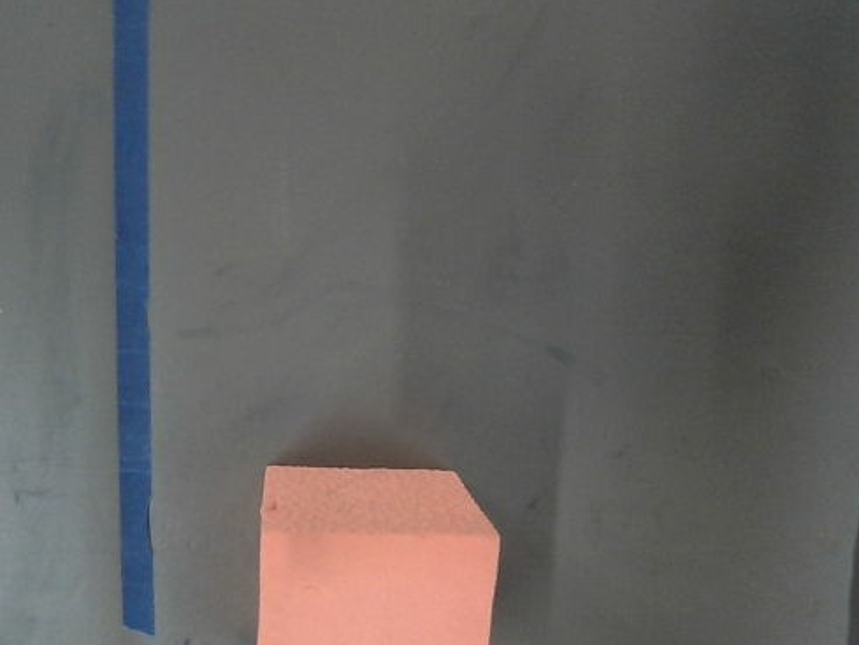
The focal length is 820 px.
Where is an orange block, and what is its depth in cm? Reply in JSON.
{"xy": [376, 584], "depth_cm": 19.5}
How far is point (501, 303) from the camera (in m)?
0.243
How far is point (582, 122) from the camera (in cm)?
23.5
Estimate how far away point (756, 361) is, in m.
0.248
